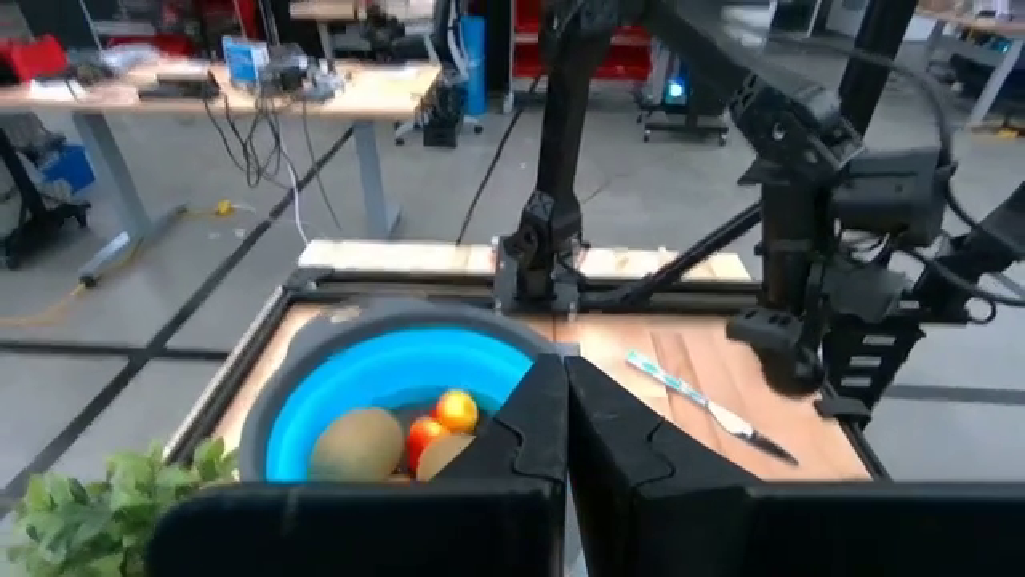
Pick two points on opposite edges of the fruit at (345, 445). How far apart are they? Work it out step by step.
Real span ~ 5.5 cm
Opposite edges: (314, 445), (402, 445)
Span in pixels = 402 - 314 = 88 px
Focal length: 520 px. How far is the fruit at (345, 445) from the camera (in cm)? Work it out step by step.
Depth = focal length * real span / span in pixels = 520 * 5.5 / 88 = 32.5 cm
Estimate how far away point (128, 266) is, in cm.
244.4
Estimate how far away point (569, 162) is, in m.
0.651
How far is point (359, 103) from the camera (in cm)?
194.1
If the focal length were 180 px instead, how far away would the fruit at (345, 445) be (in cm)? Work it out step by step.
Depth = focal length * real span / span in pixels = 180 * 5.5 / 88 = 11.2 cm
